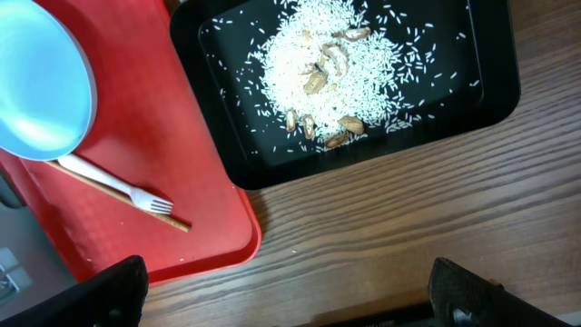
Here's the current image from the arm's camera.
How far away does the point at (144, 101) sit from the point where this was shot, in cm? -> 33 centimetres
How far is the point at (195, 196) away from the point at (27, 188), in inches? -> 9 inches
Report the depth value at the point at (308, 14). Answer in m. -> 0.28 metres
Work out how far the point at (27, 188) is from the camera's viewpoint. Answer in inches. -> 15 inches
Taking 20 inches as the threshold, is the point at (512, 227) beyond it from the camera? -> No
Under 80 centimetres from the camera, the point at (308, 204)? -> Yes
